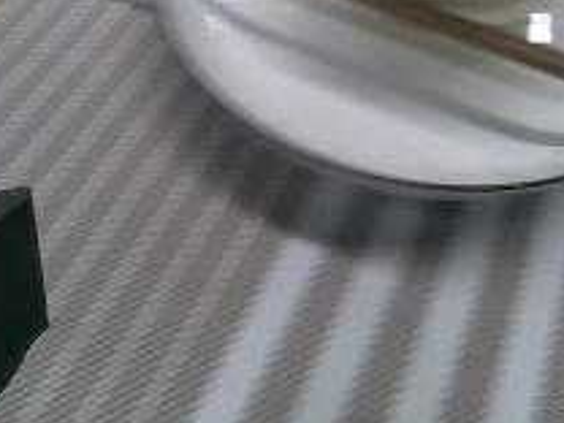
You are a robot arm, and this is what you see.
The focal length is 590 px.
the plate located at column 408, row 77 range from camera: 20.4 centimetres
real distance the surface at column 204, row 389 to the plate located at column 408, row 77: 12.3 centimetres
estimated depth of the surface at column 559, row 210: 18.7 centimetres
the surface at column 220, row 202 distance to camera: 18.3 centimetres
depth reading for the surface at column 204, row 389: 15.6 centimetres
